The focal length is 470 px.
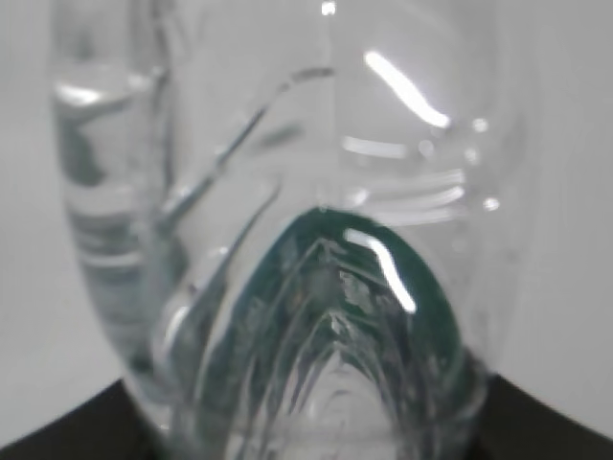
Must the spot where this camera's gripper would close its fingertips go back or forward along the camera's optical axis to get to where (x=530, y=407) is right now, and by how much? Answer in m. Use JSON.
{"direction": "back", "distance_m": 0.050}

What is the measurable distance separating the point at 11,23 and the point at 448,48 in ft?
0.88

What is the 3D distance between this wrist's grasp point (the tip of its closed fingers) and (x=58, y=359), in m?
0.26

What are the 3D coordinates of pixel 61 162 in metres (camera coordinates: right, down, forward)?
(-0.152, -0.031, 0.292)

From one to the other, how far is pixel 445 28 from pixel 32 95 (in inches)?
10.52

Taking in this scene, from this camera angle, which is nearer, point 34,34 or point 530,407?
point 530,407

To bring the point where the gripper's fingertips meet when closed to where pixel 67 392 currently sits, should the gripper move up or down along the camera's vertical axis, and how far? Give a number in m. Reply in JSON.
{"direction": "down", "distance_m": 0.097}

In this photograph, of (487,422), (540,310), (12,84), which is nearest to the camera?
(487,422)

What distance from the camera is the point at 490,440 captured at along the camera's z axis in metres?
0.06

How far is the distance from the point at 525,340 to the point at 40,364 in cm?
31.5

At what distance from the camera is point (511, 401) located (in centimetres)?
7.3

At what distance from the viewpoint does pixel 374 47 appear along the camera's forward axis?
0.33m

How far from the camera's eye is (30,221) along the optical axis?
27.9cm

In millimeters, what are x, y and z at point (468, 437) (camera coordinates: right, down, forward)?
(22, 31, 65)

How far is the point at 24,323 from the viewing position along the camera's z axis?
11.13 inches

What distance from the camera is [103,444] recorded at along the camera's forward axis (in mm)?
61

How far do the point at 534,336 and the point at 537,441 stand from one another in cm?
28.9

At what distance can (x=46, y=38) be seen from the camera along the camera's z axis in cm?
28.1

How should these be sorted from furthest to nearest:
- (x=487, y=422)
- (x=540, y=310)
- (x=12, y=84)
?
(x=540, y=310) → (x=12, y=84) → (x=487, y=422)

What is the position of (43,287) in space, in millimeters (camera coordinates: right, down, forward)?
(-164, 47, 293)

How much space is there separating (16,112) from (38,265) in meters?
0.09

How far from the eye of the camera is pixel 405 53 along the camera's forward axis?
33.1 centimetres

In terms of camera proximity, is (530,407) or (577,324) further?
(577,324)

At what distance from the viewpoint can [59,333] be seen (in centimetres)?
31.3

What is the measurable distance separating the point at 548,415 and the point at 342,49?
30.1 centimetres

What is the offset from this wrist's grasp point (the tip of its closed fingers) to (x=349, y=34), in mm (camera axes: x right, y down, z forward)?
(30, -150, 211)

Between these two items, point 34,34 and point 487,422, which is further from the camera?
point 34,34
